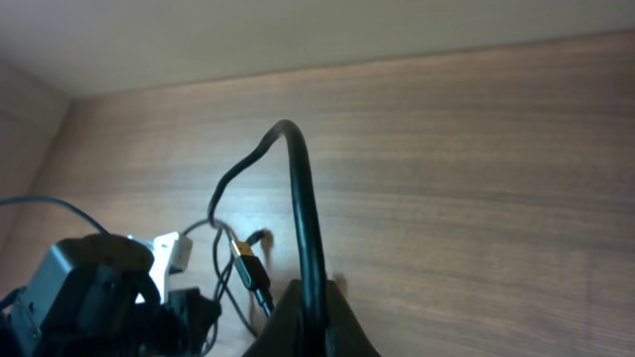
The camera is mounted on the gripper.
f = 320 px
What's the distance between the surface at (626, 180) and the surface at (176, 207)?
649 mm

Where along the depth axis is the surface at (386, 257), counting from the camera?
422 mm

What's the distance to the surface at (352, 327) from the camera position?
65 mm

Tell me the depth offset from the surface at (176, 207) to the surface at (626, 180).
-236 mm

